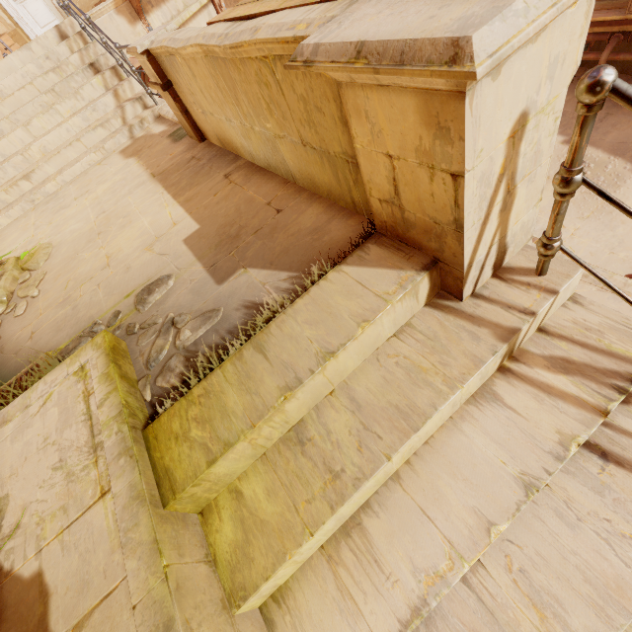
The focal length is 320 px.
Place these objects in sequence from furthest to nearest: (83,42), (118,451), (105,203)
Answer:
(83,42) → (105,203) → (118,451)

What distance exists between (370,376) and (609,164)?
383 inches

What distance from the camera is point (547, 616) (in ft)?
4.41

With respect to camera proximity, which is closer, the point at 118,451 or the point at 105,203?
the point at 118,451

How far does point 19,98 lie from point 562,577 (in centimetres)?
1055

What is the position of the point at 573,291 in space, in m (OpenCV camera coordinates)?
(1.48, -0.14, 1.82)

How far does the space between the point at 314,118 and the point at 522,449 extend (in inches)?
85.3

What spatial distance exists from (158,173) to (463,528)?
5.08 meters

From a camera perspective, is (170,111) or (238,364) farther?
(170,111)

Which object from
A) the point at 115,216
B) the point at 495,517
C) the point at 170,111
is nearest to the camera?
the point at 495,517

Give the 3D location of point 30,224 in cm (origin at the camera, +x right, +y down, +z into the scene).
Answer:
(-470, -150, 520)

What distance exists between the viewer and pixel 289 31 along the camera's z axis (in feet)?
5.17

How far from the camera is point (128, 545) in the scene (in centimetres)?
136

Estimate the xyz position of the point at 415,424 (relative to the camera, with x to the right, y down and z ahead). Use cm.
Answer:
(48, 53, 154)

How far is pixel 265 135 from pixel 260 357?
2047mm

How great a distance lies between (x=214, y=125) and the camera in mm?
3713

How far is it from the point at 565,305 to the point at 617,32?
10604mm

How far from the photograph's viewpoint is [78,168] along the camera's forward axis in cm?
586

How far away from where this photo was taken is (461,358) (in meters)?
1.63

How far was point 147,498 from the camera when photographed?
146 centimetres

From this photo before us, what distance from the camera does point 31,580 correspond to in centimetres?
144

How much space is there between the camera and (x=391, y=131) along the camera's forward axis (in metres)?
1.33

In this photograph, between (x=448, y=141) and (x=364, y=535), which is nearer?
(x=448, y=141)
